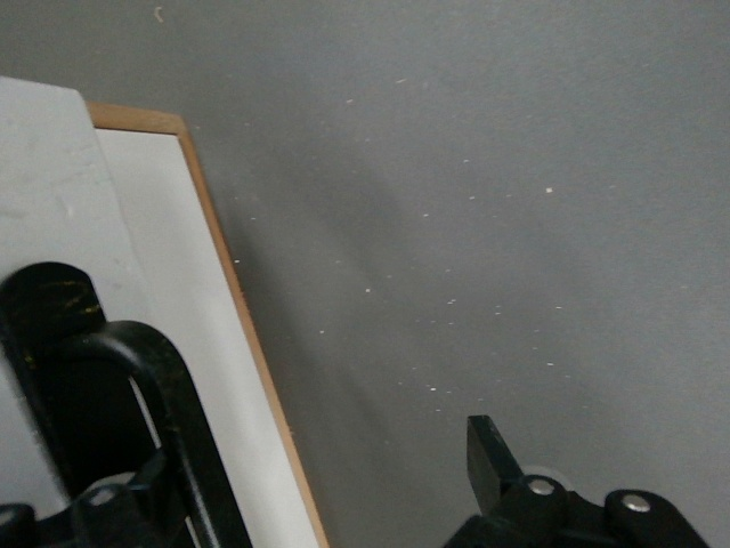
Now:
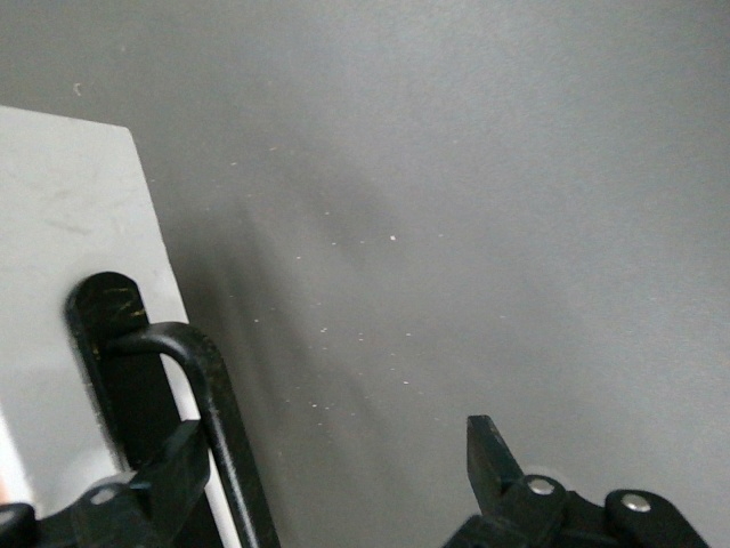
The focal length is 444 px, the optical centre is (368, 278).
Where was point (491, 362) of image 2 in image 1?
[666, 343]
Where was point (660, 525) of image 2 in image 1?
on the gripper
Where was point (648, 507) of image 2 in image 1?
on the gripper
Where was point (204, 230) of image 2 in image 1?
[310, 182]
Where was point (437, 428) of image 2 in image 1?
[588, 419]
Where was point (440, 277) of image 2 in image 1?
[611, 239]
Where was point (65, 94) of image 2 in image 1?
[143, 18]
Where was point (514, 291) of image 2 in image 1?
[710, 256]
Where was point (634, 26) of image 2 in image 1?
out of view
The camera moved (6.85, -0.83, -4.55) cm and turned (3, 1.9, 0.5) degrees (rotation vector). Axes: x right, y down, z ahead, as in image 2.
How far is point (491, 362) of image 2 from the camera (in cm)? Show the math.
Same point in image 1: (666, 343)
Lens distortion: small
Corrected for the turn = (666, 343) rotated by (-3, -1.9, -0.5) degrees = (648, 363)
Parallax in x = 648 − 491 = 157 px
Pixels from centre = 648 − 368 = 280 px
Depth = (focal length × move right − pixels from centre × move ahead) ÷ parallax = (444 × 6.85 − 280 × (-4.55)) ÷ 157 = (3041.4 − (-1274)) ÷ 157 = 4315.4 ÷ 157 = 27.5 cm
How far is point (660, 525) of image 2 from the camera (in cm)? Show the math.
Same point in image 1: it moves with the camera, so can't triangulate
Estimated depth ≈ 9.0 cm
